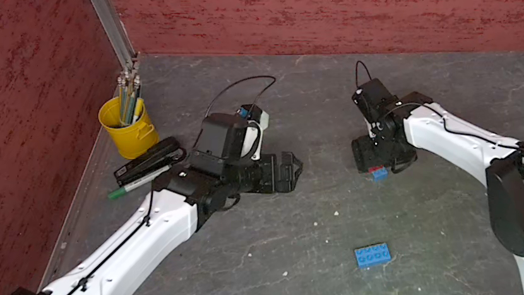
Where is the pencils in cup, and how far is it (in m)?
(131, 100), 0.955 m
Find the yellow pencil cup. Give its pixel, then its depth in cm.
(132, 140), 98.2 cm
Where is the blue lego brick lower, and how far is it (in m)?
(376, 254), 0.881 m
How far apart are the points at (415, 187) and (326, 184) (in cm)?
19.4
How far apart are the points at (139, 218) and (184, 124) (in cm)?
58.4
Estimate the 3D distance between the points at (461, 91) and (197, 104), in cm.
66.6
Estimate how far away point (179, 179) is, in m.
0.600
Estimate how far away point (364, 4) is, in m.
1.128
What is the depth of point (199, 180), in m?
0.602
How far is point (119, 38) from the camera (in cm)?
119.0
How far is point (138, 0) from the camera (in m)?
1.127
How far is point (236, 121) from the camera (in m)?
0.673
